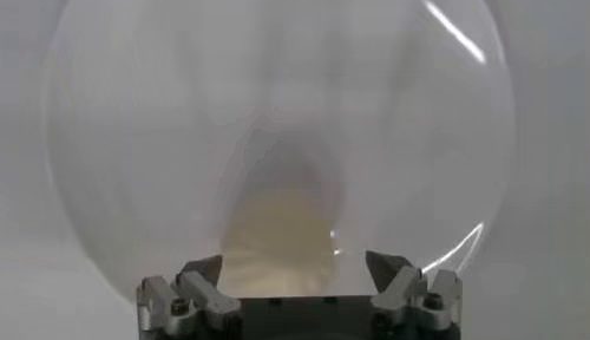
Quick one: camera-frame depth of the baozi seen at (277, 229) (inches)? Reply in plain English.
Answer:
The depth is 10.6 inches.
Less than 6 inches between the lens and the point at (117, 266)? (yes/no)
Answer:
no
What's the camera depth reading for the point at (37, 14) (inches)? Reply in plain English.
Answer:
About 10.3 inches from the camera.
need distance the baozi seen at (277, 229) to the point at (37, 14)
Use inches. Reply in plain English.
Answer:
approx 8.7 inches
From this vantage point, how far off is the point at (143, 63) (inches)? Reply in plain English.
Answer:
About 10.3 inches from the camera.
